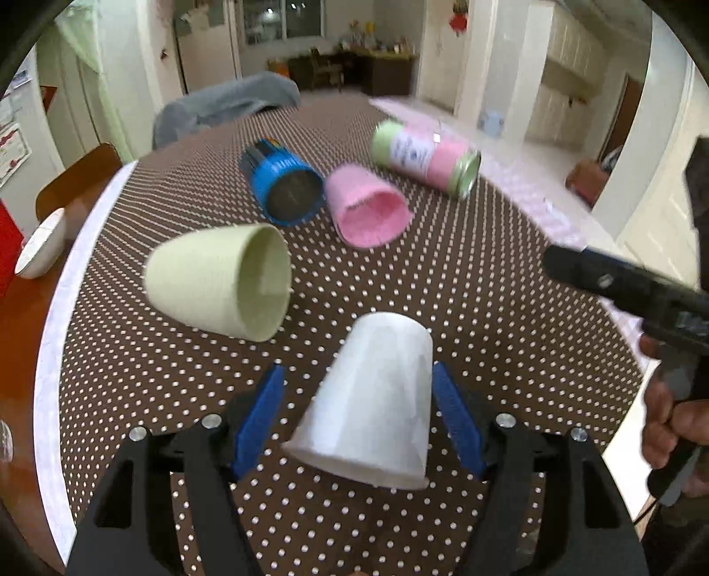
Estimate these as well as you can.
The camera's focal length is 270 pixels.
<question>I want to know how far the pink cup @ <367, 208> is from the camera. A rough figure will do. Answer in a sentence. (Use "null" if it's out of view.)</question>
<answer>The camera is separated from the pink cup @ <367, 208> by 24 cm.</answer>
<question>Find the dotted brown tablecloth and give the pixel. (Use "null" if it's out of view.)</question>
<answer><465, 275></answer>
